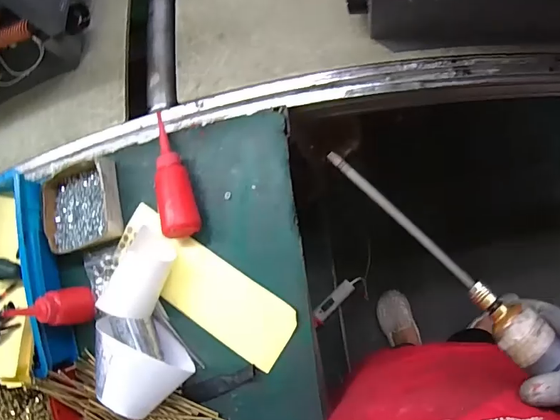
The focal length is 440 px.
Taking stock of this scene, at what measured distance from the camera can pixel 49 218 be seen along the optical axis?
1.854 ft

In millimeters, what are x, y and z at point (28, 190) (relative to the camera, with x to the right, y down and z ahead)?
(-350, -39, 535)

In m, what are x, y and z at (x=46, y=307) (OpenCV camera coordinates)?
(-0.293, 0.106, 0.475)

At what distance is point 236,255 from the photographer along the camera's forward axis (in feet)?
1.738

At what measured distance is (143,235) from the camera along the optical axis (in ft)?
1.737

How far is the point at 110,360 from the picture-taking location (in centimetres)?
46.5

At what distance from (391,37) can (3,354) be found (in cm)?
66.8

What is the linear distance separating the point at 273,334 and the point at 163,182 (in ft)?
0.739

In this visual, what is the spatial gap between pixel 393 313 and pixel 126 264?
2.822 ft

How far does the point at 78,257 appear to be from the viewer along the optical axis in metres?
0.564

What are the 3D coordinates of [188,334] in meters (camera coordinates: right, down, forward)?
(-0.118, 0.153, 0.529)

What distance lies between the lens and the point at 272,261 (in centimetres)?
51.3

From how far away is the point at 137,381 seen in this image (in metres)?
0.472

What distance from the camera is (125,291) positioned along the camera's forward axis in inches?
20.13

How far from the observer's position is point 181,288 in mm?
540
